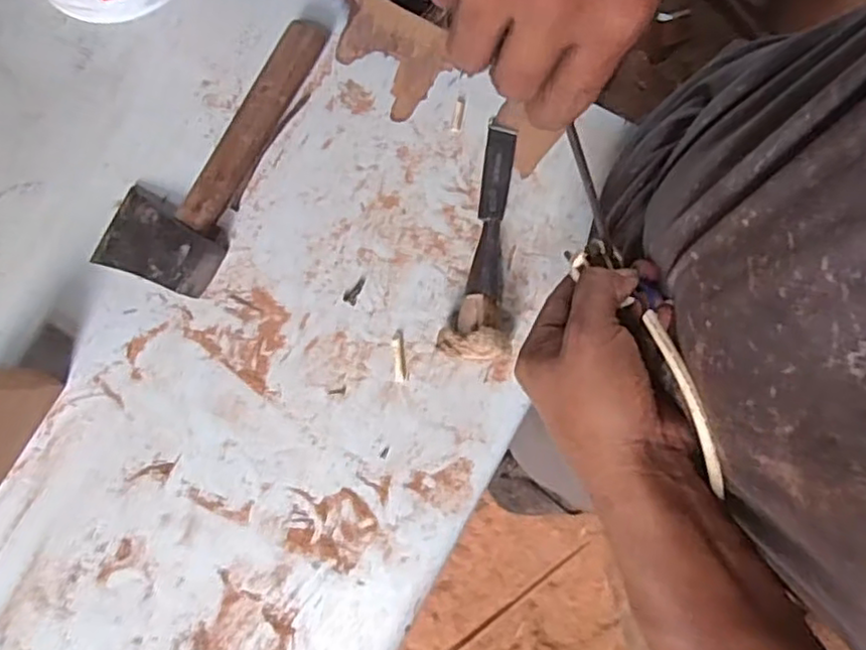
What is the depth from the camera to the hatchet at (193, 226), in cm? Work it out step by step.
Edges: (298, 19), (164, 289)
Physical size across the line of sight ≈ 27.0 cm
Size in the image = √((298 − 164)² + (289 − 19)²) = 301 px
Focal length ≈ 660 px
Distance from the camera = focal length × physical size / size in the image = 660 × 27.0 / 301 = 59.2 cm
